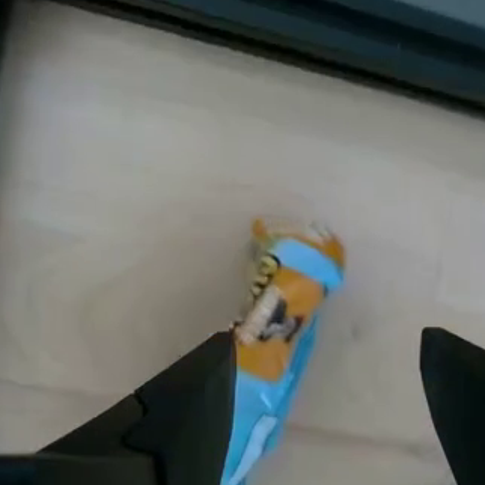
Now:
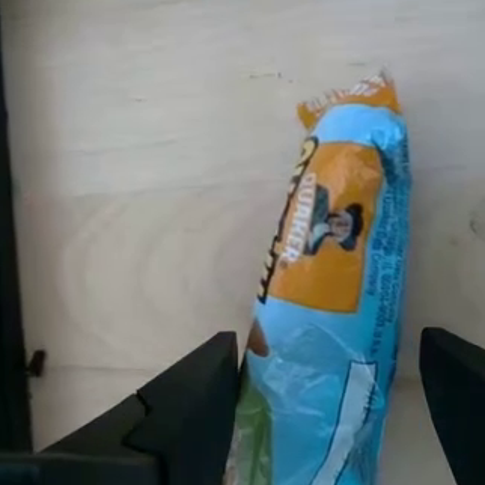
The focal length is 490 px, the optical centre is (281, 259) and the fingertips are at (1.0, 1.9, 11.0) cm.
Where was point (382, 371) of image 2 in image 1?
[279, 422]
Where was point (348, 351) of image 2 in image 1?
[267, 406]
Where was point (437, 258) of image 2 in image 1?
[325, 350]
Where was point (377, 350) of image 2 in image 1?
[280, 407]
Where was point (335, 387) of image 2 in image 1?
[248, 430]
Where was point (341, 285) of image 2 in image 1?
[275, 363]
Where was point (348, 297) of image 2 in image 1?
[277, 371]
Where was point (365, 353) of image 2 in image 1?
[274, 409]
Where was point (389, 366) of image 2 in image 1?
[284, 419]
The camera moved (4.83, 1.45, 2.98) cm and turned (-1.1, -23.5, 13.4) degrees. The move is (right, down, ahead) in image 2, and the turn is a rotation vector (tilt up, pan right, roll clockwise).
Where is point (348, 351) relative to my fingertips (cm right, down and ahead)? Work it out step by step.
In image 1: (267, 406)
Lens distortion: small
With the camera's turn undone = (267, 406) rotated by (1.1, 23.5, -13.4) degrees = (513, 383)
Shift in x = 513 − 348 = 165 px
Pixels from centre = 513 − 281 = 232 px
Depth = (focal length × move right − pixels from centre × move ahead) / shift = (490 × 4.83 − 232 × 2.98) / 165 = (2366.7 − 691.36) / 165 = 1675.34 / 165 = 10.2 cm
Right of the camera = (x − centre x) × depth / focal length = (348 − 281) × 10.2 / 490 = 1.4 cm
Down from the camera = (y − centre y) × depth / focal length = (351 − 259) × 10.2 / 490 = 1.9 cm
From the fingertips = (right, down, depth) − fingertips = (1.4, 1.9, 10.2) − (1.0, 1.9, 11.0) = (0.4, 0.0, -0.8) cm
Between the fingers? yes
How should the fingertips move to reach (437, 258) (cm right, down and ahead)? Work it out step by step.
In image 1: (325, 350)
Lens distortion: small
With the camera's turn undone = (325, 350) rotated by (1.1, 23.5, -13.4) degrees = (569, 312)
Shift in x = 569 − 437 = 132 px
Pixels from centre = 569 − 281 = 288 px
Depth = (focal length × move right − pixels from centre × move ahead) / shift = (490 × 4.83 − 288 × 2.98) / 132 = (2366.7 − 858.24) / 132 = 1508.46 / 132 = 11.4 cm
Right of the camera = (x − centre x) × depth / focal length = (437 − 281) × 11.4 / 490 = 3.6 cm
Down from the camera = (y − centre y) × depth / focal length = (258 − 259) × 11.4 / 490 = 0.0 cm
From the fingertips = (right, down, depth) − fingertips = (3.6, 0.0, 11.4) − (1.0, 1.9, 11.0) = (2.6, -1.9, 0.4) cm
Between the fingers? maybe
